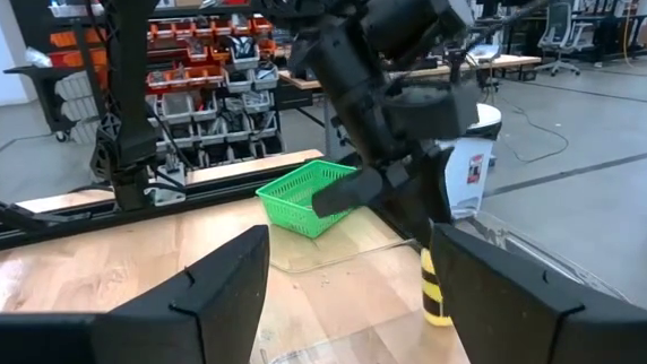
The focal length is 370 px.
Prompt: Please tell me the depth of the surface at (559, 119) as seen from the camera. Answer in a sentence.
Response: The distance from the camera to the surface at (559, 119) is 374.4 centimetres.

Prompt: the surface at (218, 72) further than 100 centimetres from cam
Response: Yes

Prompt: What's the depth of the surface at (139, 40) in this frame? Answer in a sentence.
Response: Seen from the camera, the surface at (139, 40) lies at a depth of 46.3 centimetres.

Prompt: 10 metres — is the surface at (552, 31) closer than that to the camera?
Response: Yes

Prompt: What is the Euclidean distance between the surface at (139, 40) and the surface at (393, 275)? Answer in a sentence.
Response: Between the surface at (139, 40) and the surface at (393, 275), the distance is 43.7 centimetres.

